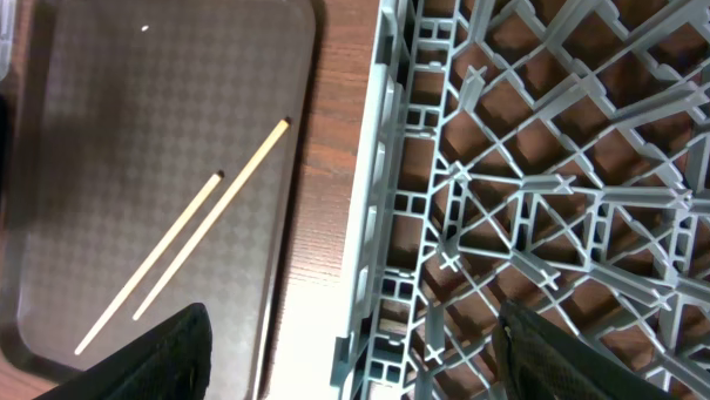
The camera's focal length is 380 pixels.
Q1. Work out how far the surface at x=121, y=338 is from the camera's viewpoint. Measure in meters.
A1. around 0.367 metres

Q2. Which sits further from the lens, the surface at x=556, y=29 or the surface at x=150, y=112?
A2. the surface at x=150, y=112

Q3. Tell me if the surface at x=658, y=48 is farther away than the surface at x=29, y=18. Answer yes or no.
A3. no

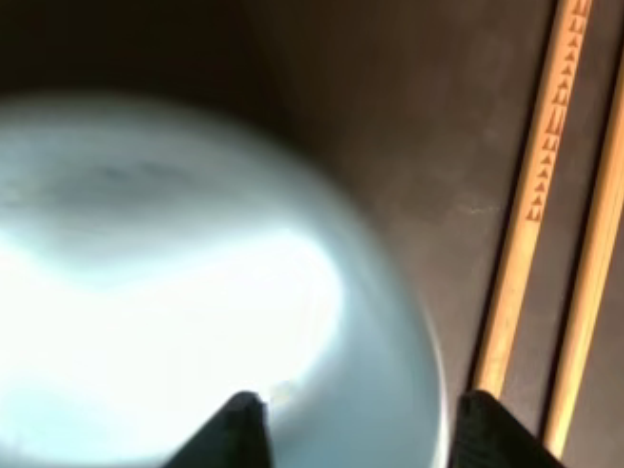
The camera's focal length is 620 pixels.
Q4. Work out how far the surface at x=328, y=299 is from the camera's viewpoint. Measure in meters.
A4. around 0.154 metres

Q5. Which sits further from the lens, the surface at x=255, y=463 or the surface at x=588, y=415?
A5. the surface at x=588, y=415

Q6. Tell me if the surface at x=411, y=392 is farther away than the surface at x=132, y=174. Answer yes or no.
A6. yes

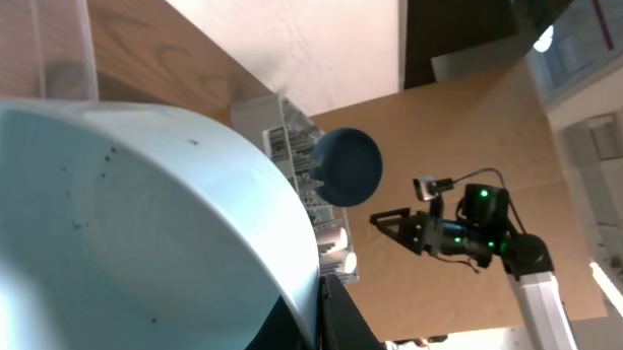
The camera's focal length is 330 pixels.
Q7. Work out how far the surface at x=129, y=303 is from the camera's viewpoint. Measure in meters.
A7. around 0.126 metres

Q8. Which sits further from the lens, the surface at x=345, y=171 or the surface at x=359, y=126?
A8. the surface at x=359, y=126

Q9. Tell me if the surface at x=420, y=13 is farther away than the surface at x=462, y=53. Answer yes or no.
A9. no

